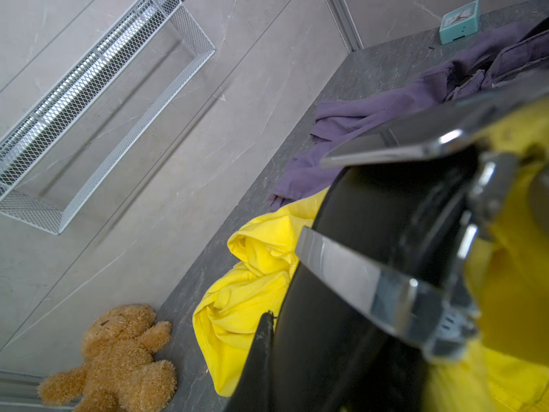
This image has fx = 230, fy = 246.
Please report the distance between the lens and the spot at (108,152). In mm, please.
Depth: 506 millimetres.
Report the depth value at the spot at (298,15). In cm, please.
It's roughly 63.6 centimetres from the lens.
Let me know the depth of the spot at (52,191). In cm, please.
I'd say 47.6 centimetres.
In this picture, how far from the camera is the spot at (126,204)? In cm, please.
It's 54.7 centimetres away.
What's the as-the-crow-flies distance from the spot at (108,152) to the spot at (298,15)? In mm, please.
Looks like 599 millimetres.
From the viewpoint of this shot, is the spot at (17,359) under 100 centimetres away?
yes
